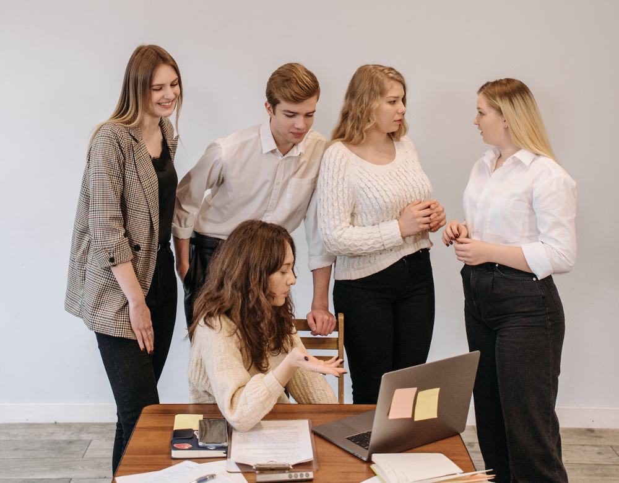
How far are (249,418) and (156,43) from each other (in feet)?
6.50

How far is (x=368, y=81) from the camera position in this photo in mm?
2119

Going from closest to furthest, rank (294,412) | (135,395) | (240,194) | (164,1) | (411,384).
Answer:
(411,384)
(294,412)
(135,395)
(240,194)
(164,1)

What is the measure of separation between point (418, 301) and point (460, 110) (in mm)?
1106

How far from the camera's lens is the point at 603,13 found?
2725 millimetres

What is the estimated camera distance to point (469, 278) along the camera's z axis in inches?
81.7

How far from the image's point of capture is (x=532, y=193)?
74.5 inches

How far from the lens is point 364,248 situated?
210 centimetres

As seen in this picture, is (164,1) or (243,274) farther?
(164,1)

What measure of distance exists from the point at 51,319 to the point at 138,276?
1.33m

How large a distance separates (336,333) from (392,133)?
3.70 feet

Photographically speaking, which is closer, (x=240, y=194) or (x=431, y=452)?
(x=431, y=452)

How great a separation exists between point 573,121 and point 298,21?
1.38m

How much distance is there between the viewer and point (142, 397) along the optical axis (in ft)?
6.31

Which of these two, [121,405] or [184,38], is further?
[184,38]

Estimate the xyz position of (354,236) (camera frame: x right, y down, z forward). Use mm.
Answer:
(160, -17, 2100)

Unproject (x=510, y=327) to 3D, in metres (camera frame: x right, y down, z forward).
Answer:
(0.65, 0.28, 1.94)

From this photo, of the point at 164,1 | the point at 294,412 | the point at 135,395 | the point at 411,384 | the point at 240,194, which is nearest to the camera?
the point at 411,384

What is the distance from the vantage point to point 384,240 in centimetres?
208

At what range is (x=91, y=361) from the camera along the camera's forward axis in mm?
3066

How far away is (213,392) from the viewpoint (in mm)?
1521

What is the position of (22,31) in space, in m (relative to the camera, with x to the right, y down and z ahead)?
(-1.33, -0.97, 2.77)

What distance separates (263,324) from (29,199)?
1772 millimetres
